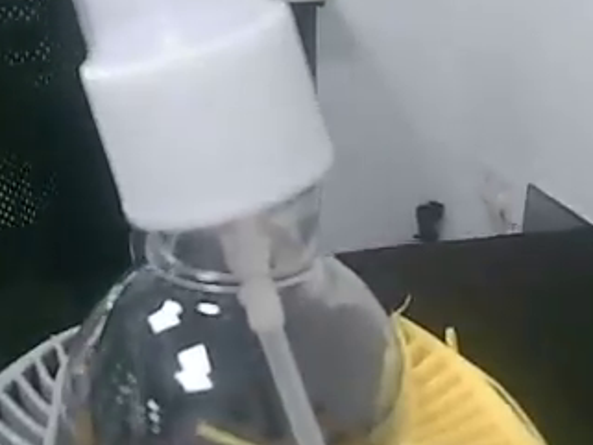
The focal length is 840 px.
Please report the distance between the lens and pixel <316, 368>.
About 0.096 m.
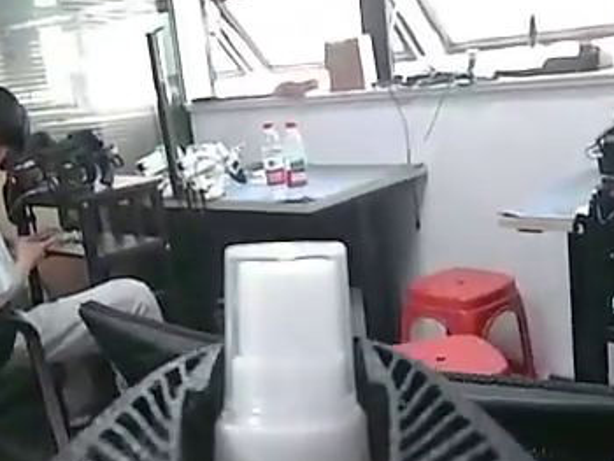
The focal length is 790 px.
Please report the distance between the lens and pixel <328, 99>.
About 2.732 m.
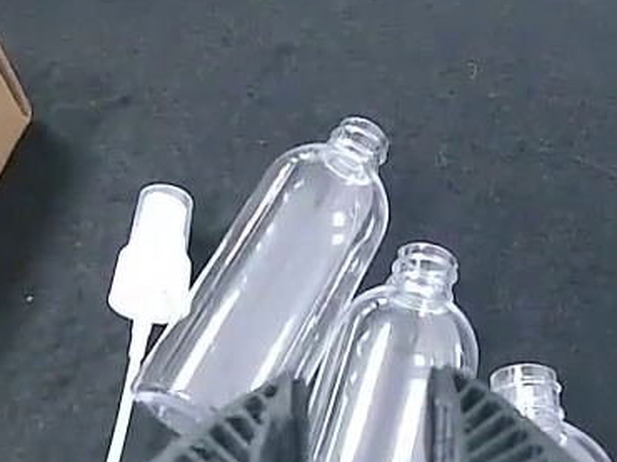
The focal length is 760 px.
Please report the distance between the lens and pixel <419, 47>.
About 0.268 m.
